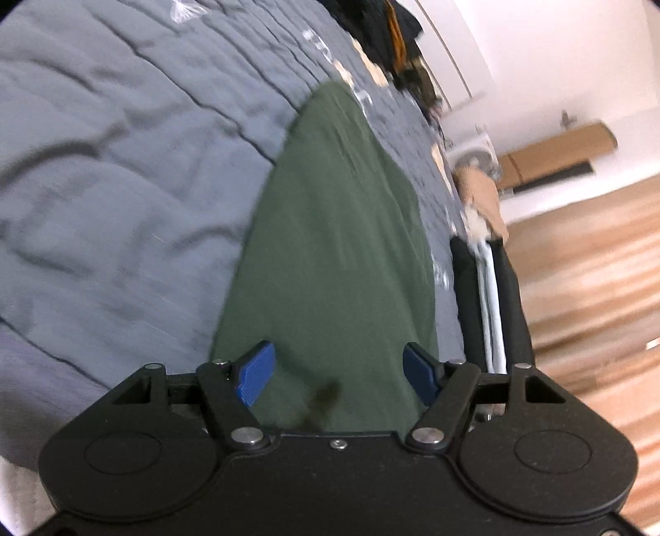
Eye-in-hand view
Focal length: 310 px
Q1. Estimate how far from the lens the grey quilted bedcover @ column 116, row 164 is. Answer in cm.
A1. I'd estimate 10.8 cm.

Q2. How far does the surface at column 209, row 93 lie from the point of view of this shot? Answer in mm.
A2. 171 mm.

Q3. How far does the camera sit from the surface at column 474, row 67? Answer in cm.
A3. It's 141.1 cm away.

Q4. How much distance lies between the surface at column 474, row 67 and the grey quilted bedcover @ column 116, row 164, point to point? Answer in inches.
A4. I get 78.0 in.

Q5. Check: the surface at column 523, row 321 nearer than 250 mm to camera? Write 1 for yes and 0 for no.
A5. 0

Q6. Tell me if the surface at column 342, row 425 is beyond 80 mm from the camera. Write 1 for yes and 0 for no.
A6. 1

